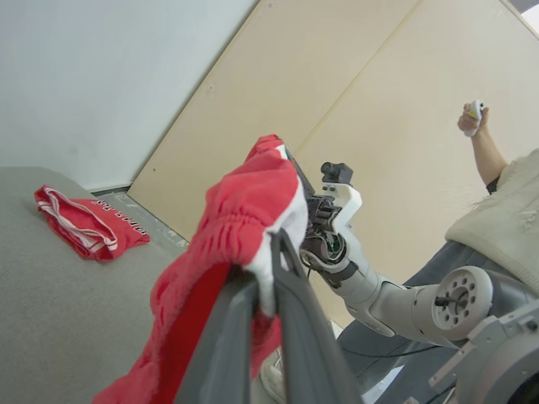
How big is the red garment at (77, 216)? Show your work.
True span ≈ 19.9 cm
Opposite edges: (37, 189), (125, 250)
Span in pixels = √((125 − 37)² + (250 − 189)²) = 107 px
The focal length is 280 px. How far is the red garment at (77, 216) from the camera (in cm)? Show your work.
Depth = focal length × true span ÷ span in pixels = 280 × 19.9 ÷ 107 = 52.1 cm
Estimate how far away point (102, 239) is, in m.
0.520
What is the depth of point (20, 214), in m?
0.478
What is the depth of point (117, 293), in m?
0.482
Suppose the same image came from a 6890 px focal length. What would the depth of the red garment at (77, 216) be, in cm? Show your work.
Depth = focal length × true span ÷ span in pixels = 6890 × 19.9 ÷ 107 = 1281.4 cm
